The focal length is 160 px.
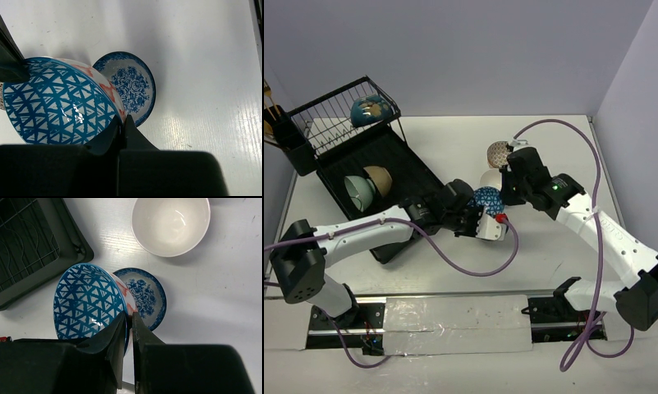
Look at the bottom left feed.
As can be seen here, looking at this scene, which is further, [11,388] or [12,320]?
[12,320]

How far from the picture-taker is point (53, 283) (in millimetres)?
369

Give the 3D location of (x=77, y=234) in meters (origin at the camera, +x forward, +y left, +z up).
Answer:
(0.292, 0.096, 0.111)

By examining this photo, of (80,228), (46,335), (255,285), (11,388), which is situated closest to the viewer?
(11,388)

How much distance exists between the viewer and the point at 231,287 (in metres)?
0.291

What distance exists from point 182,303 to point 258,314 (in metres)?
0.134

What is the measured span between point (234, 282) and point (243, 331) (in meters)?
0.095

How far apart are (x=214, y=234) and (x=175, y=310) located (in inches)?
6.11

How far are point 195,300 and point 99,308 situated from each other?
189mm

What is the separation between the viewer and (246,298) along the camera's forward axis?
289mm

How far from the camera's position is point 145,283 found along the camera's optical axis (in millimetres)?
303

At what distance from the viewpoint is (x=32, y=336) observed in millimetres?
404

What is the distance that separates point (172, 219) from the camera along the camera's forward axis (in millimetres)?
285

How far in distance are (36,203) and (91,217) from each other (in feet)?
0.352

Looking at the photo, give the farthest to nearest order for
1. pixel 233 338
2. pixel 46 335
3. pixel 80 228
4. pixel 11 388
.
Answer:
pixel 46 335 → pixel 80 228 → pixel 233 338 → pixel 11 388

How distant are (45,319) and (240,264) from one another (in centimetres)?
42.4

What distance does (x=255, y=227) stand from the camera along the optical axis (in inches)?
10.60

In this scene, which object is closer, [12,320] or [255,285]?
[255,285]

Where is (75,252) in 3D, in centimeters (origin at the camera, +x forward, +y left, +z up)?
(27.9, 9.4, 7.3)

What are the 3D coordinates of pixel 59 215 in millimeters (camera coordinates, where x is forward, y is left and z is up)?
(283, 123, 139)

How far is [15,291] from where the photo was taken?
0.299 metres

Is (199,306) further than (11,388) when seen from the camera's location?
Yes

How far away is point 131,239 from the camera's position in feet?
1.041
